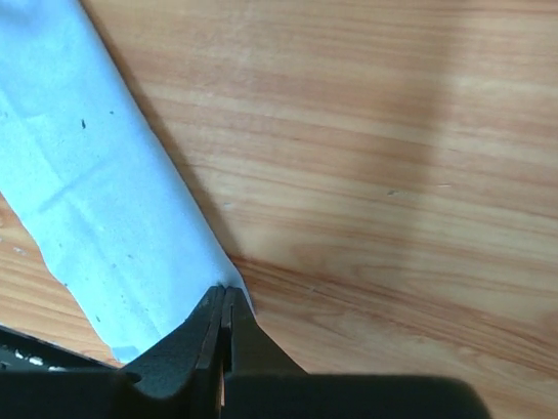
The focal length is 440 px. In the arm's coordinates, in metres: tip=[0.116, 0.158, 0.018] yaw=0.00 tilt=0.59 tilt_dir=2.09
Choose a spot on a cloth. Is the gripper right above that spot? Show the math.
Cloth: at (23, 89)
Spot straight below the gripper: (233, 291)
Error right in the picture ≈ -0.071 m
Error up in the picture ≈ 0.067 m
Picture right, in the arm's axes = (cos(yaw), sin(yaw)) = (cos(0.00), sin(0.00)) = (1.000, 0.000)
Picture up, in the arm's axes = (-sin(yaw), cos(yaw)) = (0.000, 1.000)
Move = error right × picture right + error up × picture up = -0.071 × (1.000, 0.000) + 0.067 × (0.000, 1.000) = (-0.071, 0.067) m
Target = tip + move = (0.116, 0.158) + (-0.071, 0.067) = (0.045, 0.225) m
Distance to move = √((-0.071)² + 0.067²) = 0.098 m
Lined up (within 0.02 m)? 0.098 ≥ 0.02, so no
